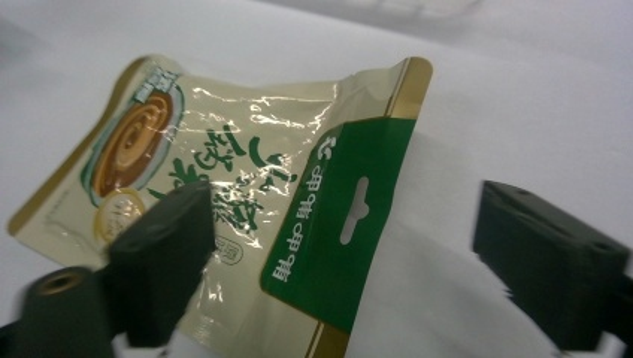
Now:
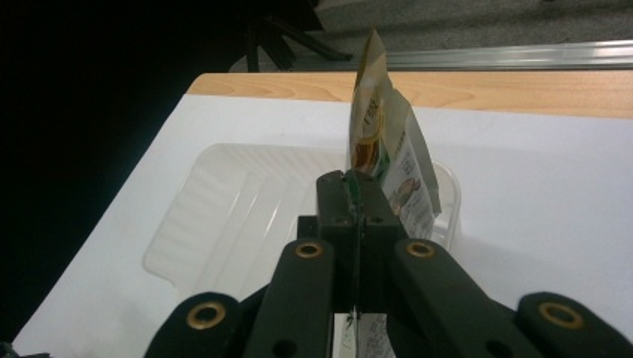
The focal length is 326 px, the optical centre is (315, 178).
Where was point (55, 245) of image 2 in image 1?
out of view
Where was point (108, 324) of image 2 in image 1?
out of view
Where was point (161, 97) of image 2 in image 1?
out of view
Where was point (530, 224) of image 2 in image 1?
out of view
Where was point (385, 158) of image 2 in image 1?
moved
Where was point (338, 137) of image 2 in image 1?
out of view
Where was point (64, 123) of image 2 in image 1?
out of view
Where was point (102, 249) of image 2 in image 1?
out of view
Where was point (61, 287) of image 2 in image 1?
out of view
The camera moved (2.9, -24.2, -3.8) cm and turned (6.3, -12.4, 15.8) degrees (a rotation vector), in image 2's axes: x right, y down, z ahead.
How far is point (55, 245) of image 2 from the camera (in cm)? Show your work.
In image 1: out of view, so can't triangulate
Depth by eye ≈ 78.1 cm
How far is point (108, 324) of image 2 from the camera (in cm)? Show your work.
In image 1: out of view, so can't triangulate
Depth by eye ≈ 39.4 cm
